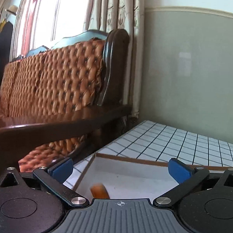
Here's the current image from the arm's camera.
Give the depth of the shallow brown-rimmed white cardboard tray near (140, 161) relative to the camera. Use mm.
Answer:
266
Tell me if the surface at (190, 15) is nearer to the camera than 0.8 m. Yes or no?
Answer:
Yes.
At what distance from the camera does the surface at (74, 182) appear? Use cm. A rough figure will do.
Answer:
25
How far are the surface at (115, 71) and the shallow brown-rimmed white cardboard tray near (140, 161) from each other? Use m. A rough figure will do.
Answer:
0.40
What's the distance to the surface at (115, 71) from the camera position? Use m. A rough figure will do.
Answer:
0.56
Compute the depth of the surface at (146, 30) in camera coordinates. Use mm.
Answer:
584
